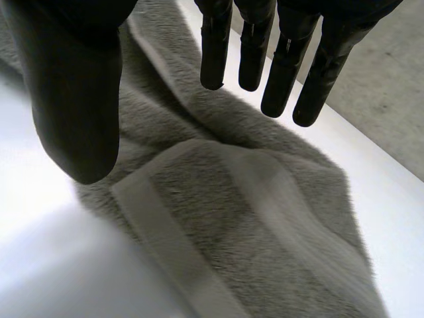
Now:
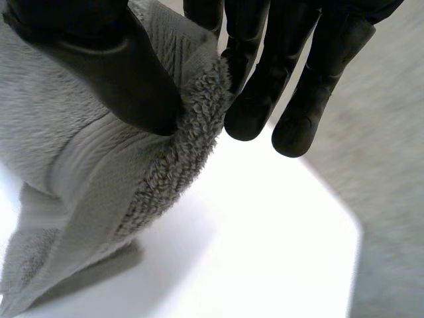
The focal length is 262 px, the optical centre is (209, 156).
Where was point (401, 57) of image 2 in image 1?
out of view
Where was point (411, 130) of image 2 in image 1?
out of view
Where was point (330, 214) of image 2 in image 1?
out of view
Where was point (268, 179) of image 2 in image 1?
[421, 212]
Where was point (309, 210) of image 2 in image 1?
out of view
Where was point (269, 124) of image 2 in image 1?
[383, 148]
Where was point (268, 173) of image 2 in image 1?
[416, 204]
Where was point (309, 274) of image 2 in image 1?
out of view
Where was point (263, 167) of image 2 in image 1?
[407, 197]
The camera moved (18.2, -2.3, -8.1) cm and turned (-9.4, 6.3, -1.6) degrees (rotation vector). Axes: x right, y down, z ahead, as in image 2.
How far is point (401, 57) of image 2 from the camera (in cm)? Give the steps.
Match in image 1: out of view, so can't triangulate
Depth by eye ≈ 54.3 cm
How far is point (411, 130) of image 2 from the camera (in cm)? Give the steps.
Match in image 1: out of view, so can't triangulate
Depth by eye ≈ 57.6 cm
